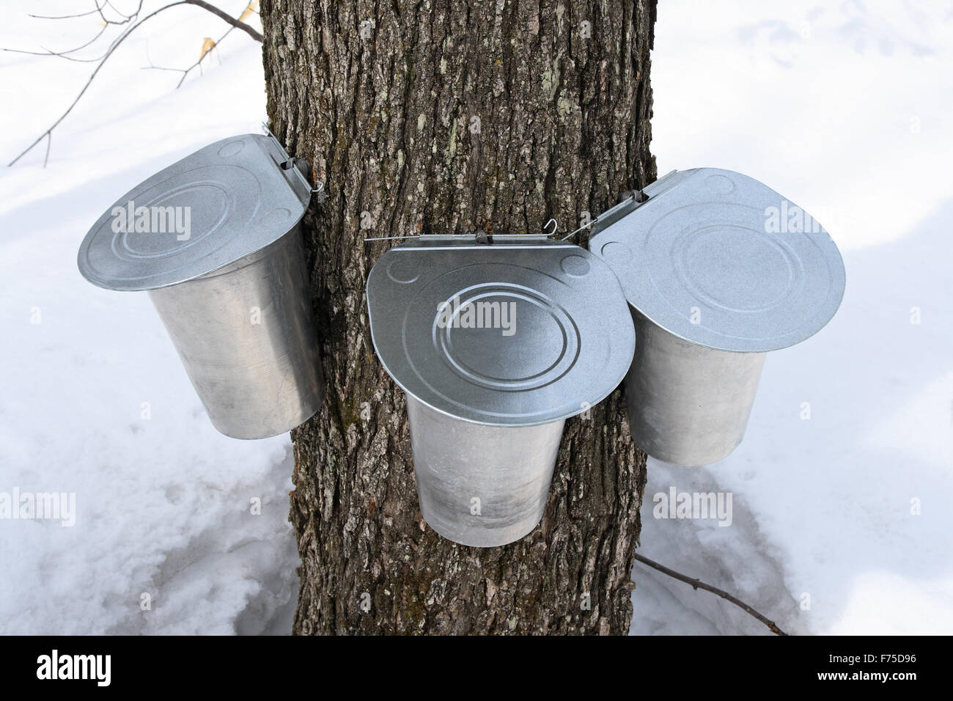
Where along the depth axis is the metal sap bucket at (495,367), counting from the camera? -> 34.9 in.
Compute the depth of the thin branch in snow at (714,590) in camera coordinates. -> 57.8 in.
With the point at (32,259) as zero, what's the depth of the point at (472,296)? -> -40.6 in.
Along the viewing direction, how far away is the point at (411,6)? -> 37.8 in.
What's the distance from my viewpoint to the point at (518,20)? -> 37.9 in.
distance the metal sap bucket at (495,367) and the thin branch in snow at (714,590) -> 30.0 in.
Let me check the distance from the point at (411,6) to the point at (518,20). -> 4.3 in.
